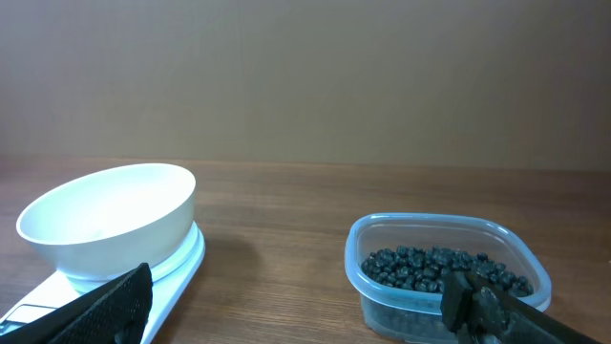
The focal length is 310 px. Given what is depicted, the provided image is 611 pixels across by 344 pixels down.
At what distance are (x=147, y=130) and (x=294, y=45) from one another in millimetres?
372

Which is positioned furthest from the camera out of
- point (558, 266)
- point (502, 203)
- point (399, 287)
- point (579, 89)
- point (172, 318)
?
point (579, 89)

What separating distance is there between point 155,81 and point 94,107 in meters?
0.167

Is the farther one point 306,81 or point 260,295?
point 306,81

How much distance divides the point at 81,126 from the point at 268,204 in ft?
1.677

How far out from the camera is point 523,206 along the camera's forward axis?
467 millimetres

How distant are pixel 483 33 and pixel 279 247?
0.466 m

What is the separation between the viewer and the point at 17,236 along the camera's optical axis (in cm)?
44.8

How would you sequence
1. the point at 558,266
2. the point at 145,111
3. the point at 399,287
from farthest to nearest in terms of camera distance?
the point at 145,111, the point at 558,266, the point at 399,287

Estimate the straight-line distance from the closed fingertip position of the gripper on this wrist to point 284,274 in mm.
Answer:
279

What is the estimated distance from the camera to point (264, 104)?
60.6 cm

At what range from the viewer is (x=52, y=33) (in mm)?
610

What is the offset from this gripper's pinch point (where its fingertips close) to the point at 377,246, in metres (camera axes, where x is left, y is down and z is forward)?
(-0.082, 0.046, 0.240)

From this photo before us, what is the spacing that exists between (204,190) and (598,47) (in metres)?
0.682

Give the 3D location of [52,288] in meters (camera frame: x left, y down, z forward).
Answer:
(0.263, 0.123, 0.322)

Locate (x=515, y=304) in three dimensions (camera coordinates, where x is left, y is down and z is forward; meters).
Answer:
(-0.049, 0.031, 0.070)

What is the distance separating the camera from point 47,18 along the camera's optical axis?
598 mm

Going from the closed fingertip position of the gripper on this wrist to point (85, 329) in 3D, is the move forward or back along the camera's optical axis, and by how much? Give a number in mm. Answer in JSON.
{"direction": "back", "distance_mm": 28}

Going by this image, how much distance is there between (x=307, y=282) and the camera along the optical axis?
0.348 m

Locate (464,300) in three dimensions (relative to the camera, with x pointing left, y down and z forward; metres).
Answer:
(-0.046, 0.037, 0.087)

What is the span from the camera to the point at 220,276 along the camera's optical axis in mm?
360

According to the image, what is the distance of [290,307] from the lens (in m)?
0.319

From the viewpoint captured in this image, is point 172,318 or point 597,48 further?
point 597,48

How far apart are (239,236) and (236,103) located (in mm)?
294

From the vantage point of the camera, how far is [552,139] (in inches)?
21.74

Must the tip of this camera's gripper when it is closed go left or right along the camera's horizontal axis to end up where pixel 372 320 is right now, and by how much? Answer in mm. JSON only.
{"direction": "right", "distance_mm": 64}
